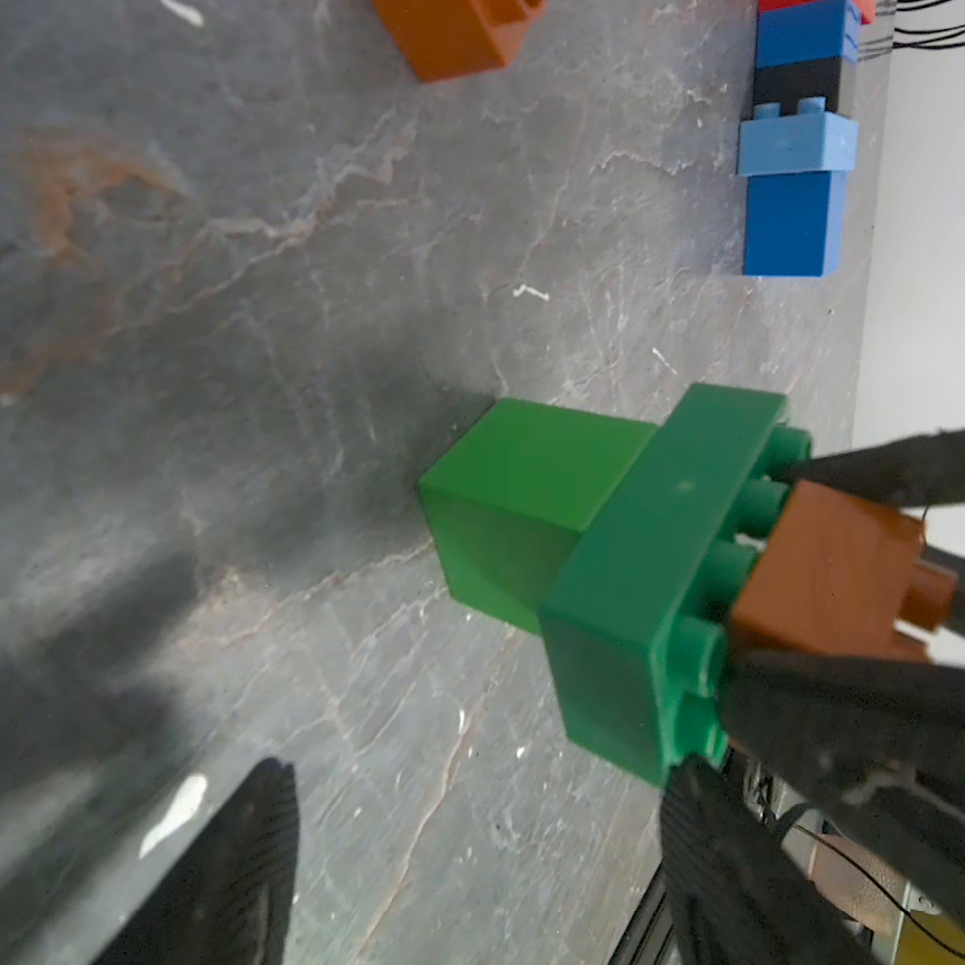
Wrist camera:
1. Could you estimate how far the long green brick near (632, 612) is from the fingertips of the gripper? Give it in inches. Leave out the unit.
1.3
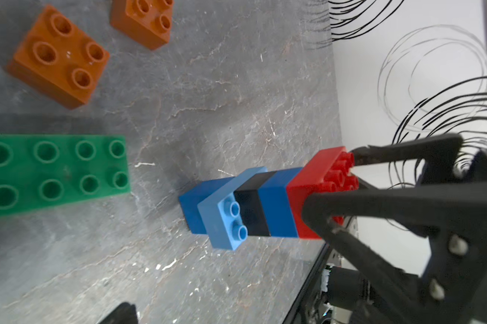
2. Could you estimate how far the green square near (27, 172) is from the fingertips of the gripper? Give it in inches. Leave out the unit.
4.2
